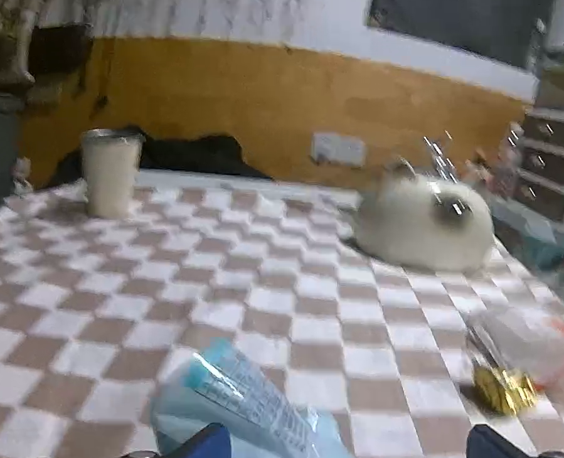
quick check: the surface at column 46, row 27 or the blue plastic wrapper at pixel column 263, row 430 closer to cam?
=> the blue plastic wrapper at pixel column 263, row 430
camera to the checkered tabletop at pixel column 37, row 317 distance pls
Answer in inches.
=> about 12.5 inches
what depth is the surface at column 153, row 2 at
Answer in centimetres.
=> about 136.2 centimetres
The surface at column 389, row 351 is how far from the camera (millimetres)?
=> about 327 millimetres
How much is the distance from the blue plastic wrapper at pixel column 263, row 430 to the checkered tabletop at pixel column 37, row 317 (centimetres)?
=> about 24.8 centimetres
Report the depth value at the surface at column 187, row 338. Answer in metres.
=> about 0.314 metres
